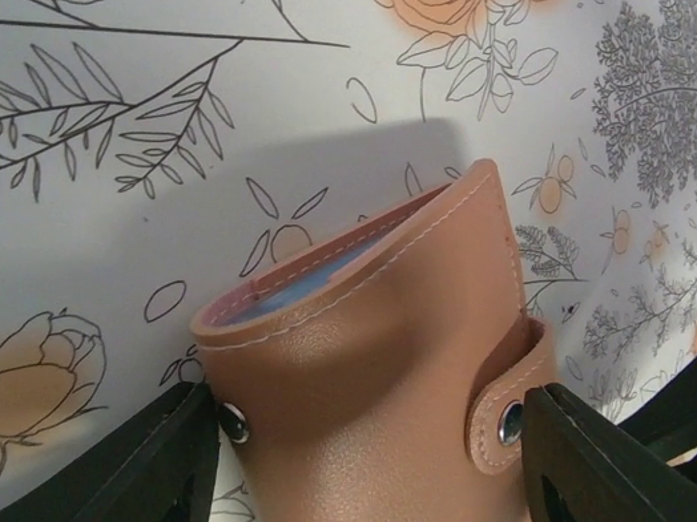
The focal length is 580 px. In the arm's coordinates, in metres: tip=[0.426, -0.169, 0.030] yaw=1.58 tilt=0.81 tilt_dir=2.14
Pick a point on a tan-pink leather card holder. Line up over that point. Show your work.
Tan-pink leather card holder: pixel (375, 377)
Where the gripper would land: (364, 411)
Gap right in the image ~ 0.003 m
Gap up in the image ~ 0.005 m
Image right, in the arm's axes = (cos(yaw), sin(yaw)) = (cos(1.58), sin(1.58)) = (-0.009, 1.000)
Image up, in the arm's axes = (-sin(yaw), cos(yaw)) = (-1.000, -0.009)
Move = gap right * image right + gap up * image up = 0.003 * (-0.009, 1.000) + 0.005 * (-1.000, -0.009) = (-0.005, 0.003) m
Target = tip + move = (0.426, -0.169) + (-0.005, 0.003) = (0.421, -0.166) m
Distance to move = sqrt((-0.005)**2 + 0.003**2) = 0.006 m
Lined up already (within 0.02 m)? 0.006 < 0.02, so yes
